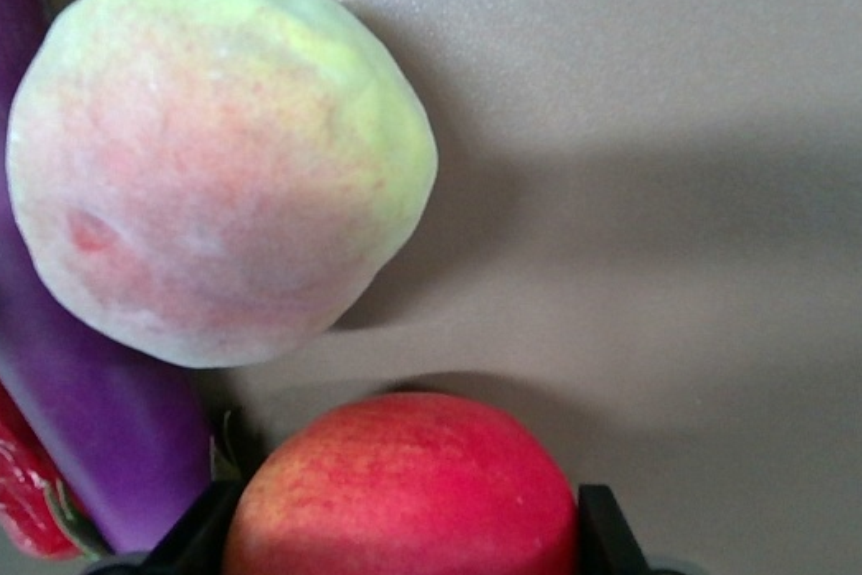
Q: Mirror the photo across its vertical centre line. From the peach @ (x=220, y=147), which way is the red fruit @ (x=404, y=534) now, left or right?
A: left
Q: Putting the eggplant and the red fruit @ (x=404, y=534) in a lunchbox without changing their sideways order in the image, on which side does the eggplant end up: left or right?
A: left
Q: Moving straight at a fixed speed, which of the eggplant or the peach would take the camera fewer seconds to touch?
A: the peach
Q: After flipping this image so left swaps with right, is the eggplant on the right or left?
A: right
